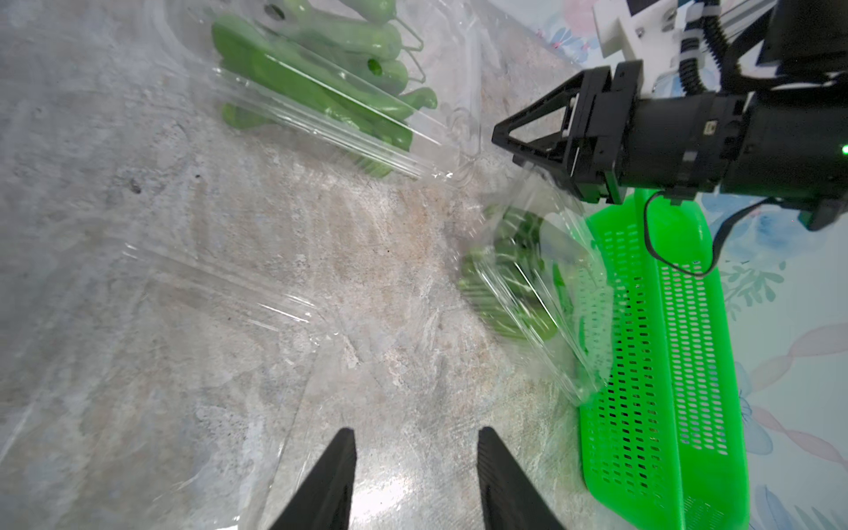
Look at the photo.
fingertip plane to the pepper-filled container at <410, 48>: 25.4 centimeters
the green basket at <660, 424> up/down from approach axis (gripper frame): 13.8 centimeters down
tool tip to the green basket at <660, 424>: 27.4 centimeters
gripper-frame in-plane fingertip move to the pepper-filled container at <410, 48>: 0.6 centimeters to the left; 13.3 centimeters up
